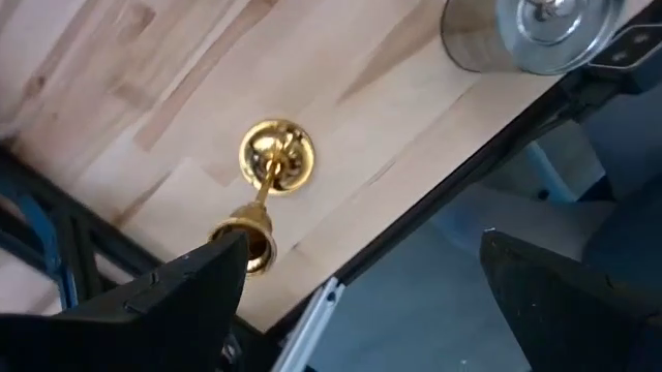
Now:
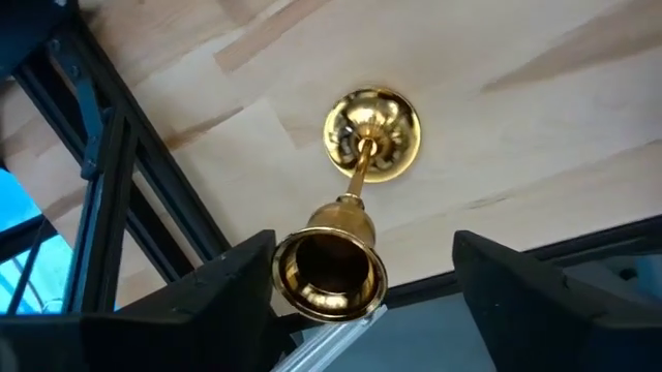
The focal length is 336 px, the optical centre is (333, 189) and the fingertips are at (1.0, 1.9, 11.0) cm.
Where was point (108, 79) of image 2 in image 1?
[44, 188]
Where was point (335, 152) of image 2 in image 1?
[253, 179]
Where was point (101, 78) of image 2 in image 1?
[38, 189]
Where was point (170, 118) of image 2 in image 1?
[112, 202]
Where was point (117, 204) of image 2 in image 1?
[90, 287]
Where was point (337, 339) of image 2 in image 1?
[314, 325]
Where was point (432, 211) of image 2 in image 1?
[345, 196]
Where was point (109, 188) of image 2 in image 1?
[79, 275]
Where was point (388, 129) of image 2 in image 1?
[285, 151]
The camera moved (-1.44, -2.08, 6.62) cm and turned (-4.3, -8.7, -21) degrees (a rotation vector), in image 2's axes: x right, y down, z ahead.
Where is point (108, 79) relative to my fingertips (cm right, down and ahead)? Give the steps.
In image 1: (44, 188)
Lens distortion: small
Without the rotation = (44, 188) rotated by (4.3, 8.7, 21) degrees = (140, 79)
Shift in x = 140 − 108 = 32 px
Pixels from centre = 140 − 333 = -193 px
Depth = (focal length × move right − pixels from centre × move ahead) / shift = (336 × (-1.44) − (-193) × 6.62) / 32 = (-483.84 − (-1277.66)) / 32 = 793.82 / 32 = 24.8 cm
Right of the camera ≈ -16.8 cm
Down from the camera ≈ -8.3 cm
From the fingertips = (right, down, depth) − fingertips = (-16.8, -8.3, 24.8) − (1.0, 1.9, 11.0) = (-17.8, -10.2, 13.8) cm
Between the fingers? no
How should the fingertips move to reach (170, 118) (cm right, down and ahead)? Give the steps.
In image 1: (112, 202)
Lens distortion: small, but the point shifts too little to triangulate reliably
Depth by eye ≈ 27.1 cm
Right of the camera ≈ -13.3 cm
Down from the camera ≈ -5.8 cm
From the fingertips = (right, down, depth) − fingertips = (-13.3, -5.8, 27.1) − (1.0, 1.9, 11.0) = (-14.3, -7.7, 16.1) cm
Between the fingers? no
